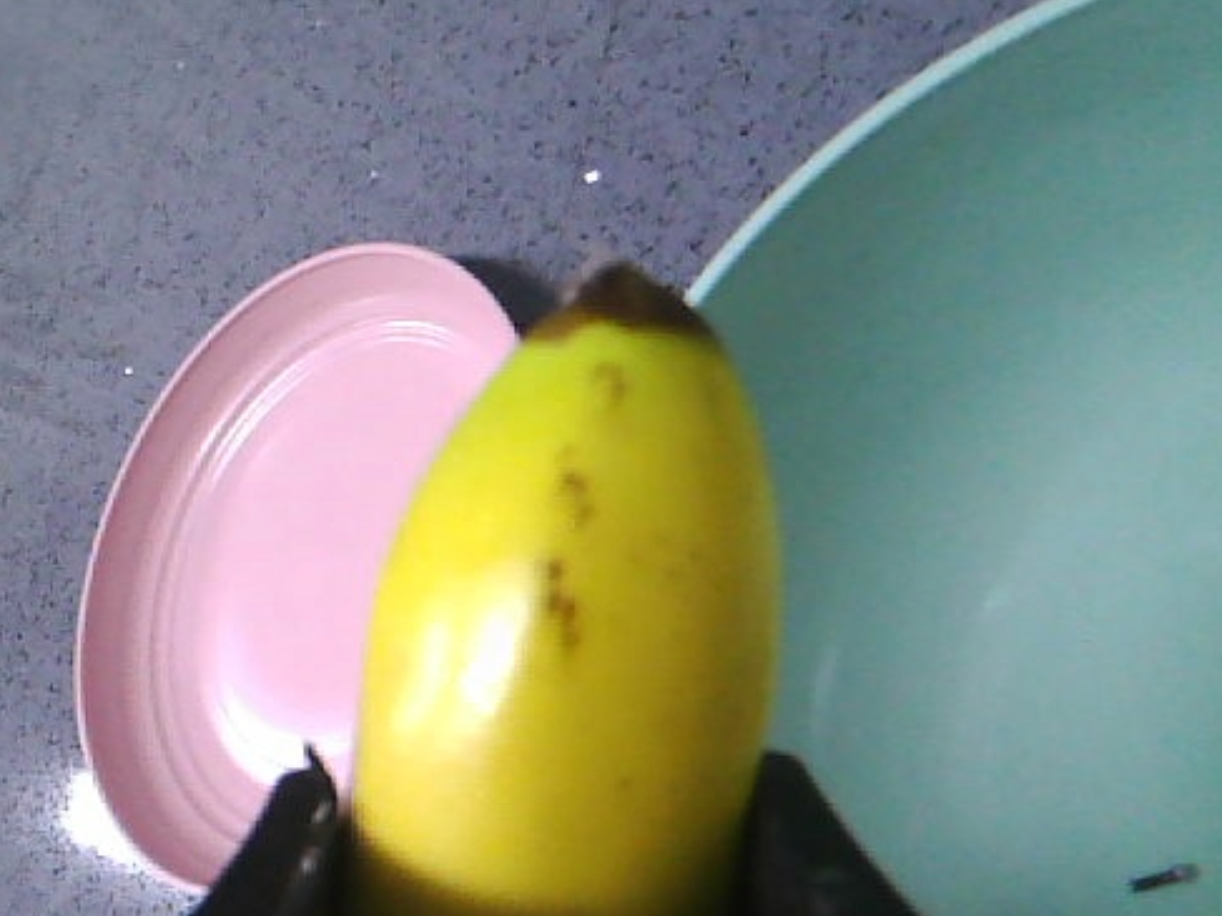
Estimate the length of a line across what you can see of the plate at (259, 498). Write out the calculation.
Physical size ≈ 19.6 cm
Edge pixels: (144, 856), (378, 244)
Size in pixels = √((378 − 144)² + (856 − 244)²) = 655 px
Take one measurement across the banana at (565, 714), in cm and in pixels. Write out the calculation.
Physical size ≈ 3.0 cm
Edge pixels: (365, 690), (759, 738)
Size in pixels = √((759 − 365)² + (738 − 690)²) = 397 px
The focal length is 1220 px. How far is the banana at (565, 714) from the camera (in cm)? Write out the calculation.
Distance = focal length × physical size / size in pixels = 1220 × 3.0 / 397 = 9.2 cm
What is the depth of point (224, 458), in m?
0.422
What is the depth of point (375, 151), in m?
0.435
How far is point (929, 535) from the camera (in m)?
0.232
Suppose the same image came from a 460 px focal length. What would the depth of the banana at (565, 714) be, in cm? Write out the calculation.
Distance = focal length × physical size / size in pixels = 460 × 3.0 / 397 = 3.5 cm
